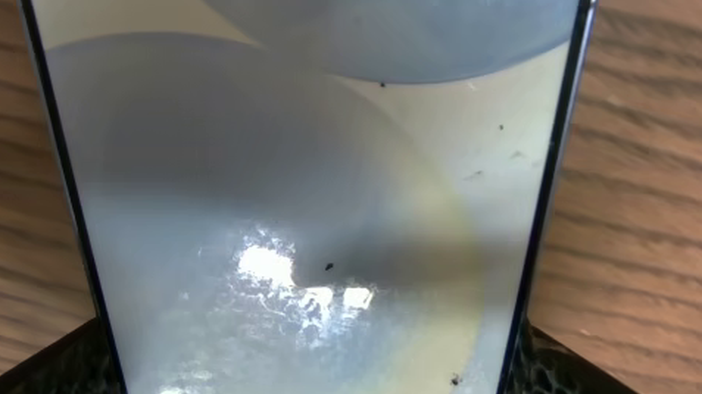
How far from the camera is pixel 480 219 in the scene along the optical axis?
7.7 cm

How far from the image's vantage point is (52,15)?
59mm

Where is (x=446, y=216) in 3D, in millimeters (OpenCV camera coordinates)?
(15, 3, 76)

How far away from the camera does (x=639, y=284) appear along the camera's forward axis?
0.331 ft

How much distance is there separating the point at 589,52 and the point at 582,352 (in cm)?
6.6

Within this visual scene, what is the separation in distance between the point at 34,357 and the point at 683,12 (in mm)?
115

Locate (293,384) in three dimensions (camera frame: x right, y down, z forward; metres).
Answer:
(-0.011, 0.036, 0.093)

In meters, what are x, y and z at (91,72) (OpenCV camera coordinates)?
(-0.036, -0.017, 0.063)

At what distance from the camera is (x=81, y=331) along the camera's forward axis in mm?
82

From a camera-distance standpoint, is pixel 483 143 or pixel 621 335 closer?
pixel 483 143

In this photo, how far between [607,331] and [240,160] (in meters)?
0.086

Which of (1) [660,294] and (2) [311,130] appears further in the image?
(1) [660,294]

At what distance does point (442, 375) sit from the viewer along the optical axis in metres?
0.093

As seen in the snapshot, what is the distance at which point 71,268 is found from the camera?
8.9 centimetres

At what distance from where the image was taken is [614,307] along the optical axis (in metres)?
0.103

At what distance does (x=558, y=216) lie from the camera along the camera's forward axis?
0.301ft

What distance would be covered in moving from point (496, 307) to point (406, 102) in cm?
4.1

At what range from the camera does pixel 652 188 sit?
0.299 ft

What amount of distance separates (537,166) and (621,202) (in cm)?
2.9

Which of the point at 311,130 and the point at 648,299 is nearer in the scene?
the point at 311,130
